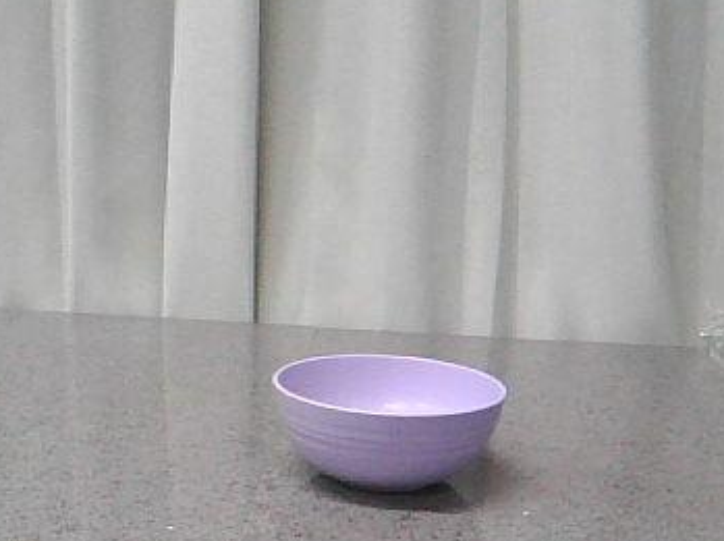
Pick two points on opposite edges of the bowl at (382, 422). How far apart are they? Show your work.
True size ≈ 11.4 cm
Opposite edges: (287, 422), (496, 422)
Size in the image = 496 - 287 = 209 px
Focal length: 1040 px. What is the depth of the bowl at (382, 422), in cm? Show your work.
Depth = focal length · true size / size in the image = 1040 · 11.4 / 209 = 56.7 cm
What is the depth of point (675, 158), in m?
0.980
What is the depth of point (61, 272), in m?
1.052
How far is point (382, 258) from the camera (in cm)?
101.4
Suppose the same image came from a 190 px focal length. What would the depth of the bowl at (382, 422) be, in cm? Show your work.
Depth = focal length · true size / size in the image = 190 · 11.4 / 209 = 10.4 cm
